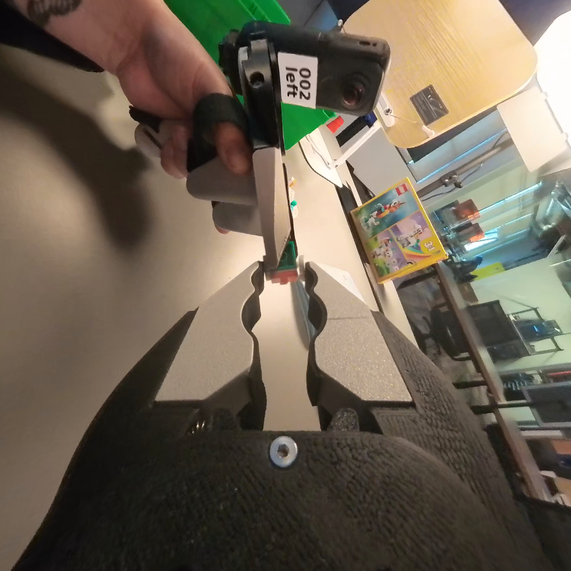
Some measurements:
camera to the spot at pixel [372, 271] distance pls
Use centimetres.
~55.5 cm
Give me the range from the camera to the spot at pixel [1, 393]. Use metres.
~0.105 m
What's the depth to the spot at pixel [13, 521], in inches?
~3.8 in
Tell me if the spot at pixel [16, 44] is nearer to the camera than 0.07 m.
no
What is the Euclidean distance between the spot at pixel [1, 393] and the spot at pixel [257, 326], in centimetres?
~15.9 cm
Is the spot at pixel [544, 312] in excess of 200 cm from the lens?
yes
